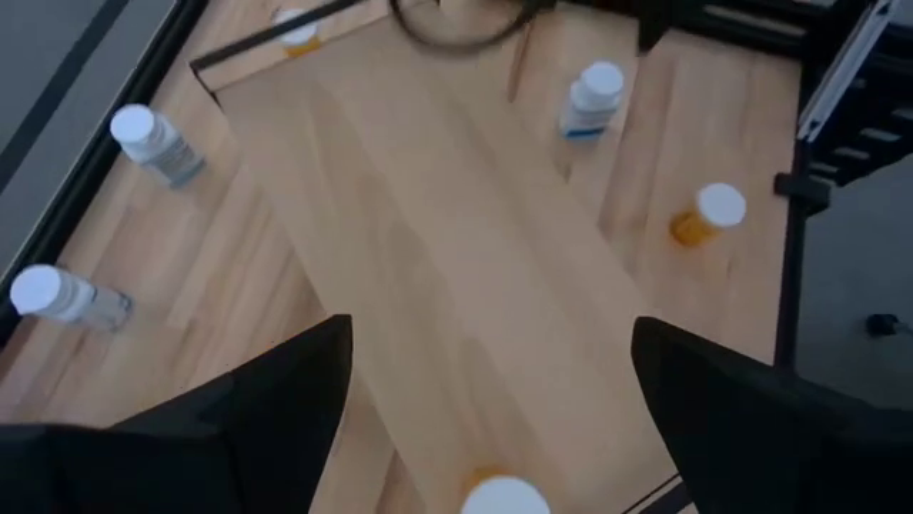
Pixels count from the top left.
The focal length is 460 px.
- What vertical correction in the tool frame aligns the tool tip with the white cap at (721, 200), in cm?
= down by 3.9
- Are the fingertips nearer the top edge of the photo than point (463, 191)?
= no
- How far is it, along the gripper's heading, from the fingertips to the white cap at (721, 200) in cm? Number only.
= 33.1
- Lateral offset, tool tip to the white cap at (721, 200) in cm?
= right by 23.5
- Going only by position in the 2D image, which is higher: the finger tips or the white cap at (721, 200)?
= the white cap at (721, 200)
